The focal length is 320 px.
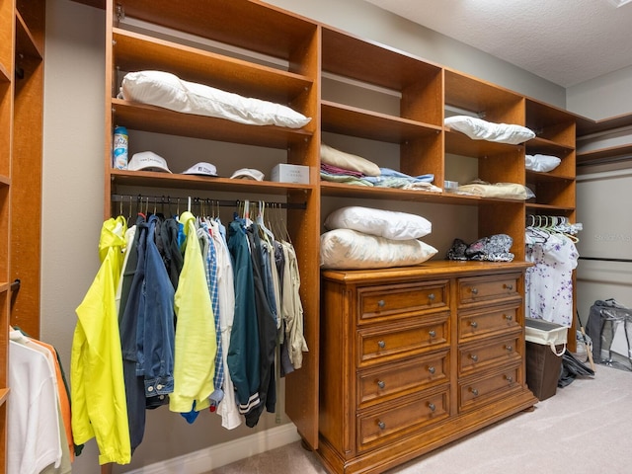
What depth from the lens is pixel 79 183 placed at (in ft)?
4.74

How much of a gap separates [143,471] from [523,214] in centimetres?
284

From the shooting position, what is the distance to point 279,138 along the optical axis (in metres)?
1.66

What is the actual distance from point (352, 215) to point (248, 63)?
2.84 ft

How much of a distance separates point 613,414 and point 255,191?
272 cm

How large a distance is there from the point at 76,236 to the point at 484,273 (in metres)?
2.20

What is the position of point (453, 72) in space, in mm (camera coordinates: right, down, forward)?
(863, -1030, 2012)

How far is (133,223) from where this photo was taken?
153 cm

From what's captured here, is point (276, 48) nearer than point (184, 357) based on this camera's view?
No

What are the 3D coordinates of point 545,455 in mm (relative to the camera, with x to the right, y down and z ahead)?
(1231, 1172, 1721)

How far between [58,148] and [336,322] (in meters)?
1.47

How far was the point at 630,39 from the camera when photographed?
2.54 meters

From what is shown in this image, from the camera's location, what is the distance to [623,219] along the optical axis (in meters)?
3.04

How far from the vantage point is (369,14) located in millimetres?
2160

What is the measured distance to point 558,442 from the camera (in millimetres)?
1824

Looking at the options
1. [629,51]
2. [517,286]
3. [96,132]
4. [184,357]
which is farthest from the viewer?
[629,51]

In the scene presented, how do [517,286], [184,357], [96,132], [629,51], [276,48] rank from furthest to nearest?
[629,51] → [517,286] → [276,48] → [96,132] → [184,357]

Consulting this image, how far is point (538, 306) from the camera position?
9.41 ft

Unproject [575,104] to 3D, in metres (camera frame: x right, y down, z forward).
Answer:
(2.71, -1.39, 3.36)

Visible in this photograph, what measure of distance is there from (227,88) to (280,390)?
1.69 metres

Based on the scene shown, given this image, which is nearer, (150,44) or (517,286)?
(150,44)

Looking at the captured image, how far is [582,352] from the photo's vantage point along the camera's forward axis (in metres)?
3.12

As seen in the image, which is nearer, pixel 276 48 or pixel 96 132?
pixel 96 132
